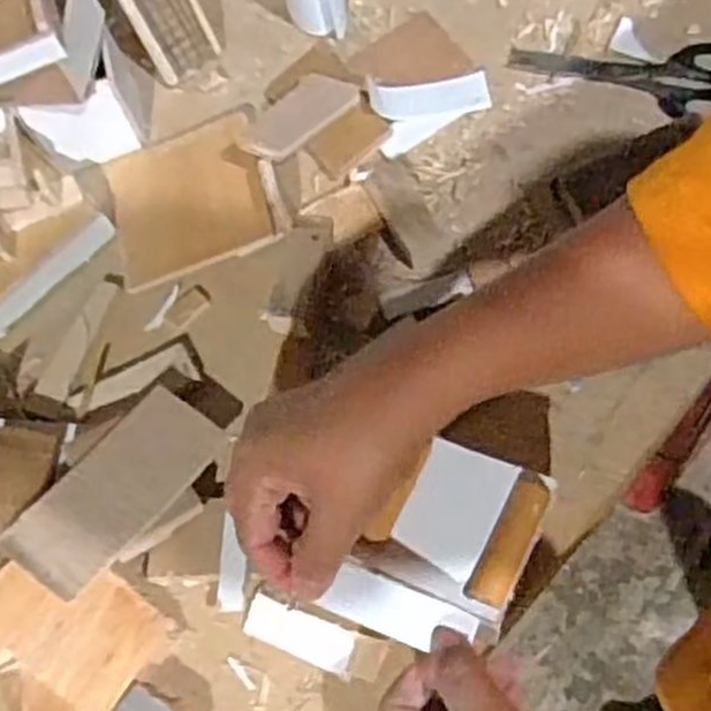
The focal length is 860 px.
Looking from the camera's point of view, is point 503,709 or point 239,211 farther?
point 239,211

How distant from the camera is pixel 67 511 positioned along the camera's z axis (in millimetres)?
468

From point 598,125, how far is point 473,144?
8.2 centimetres

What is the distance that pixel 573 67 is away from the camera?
1.940 ft

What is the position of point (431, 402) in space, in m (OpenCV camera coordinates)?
(0.032, 0.021, 0.357)

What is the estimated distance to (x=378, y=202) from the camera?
0.555 meters

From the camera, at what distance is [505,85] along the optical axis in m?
0.594

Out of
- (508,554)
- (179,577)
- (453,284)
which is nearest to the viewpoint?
(508,554)

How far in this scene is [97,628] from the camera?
456 mm

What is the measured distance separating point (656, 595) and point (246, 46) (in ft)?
3.008

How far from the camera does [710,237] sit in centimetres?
33.6

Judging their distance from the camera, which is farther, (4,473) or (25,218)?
(25,218)

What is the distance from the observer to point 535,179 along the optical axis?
1.846ft

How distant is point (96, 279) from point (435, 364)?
0.313 meters

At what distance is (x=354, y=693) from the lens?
445 millimetres

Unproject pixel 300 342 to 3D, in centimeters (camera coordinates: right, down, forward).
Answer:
(-3.2, -0.5, 52.4)

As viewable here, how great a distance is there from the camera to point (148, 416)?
1.636 feet

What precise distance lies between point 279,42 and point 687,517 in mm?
899

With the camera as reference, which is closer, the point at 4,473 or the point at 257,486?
the point at 257,486

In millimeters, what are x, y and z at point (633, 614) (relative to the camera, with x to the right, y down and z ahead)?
(400, 372, 1171)

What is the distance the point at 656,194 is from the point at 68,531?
0.334m

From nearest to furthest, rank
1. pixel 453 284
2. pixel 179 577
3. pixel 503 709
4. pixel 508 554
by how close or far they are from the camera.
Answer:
pixel 503 709 → pixel 508 554 → pixel 179 577 → pixel 453 284

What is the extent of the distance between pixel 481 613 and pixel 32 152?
42.9 cm
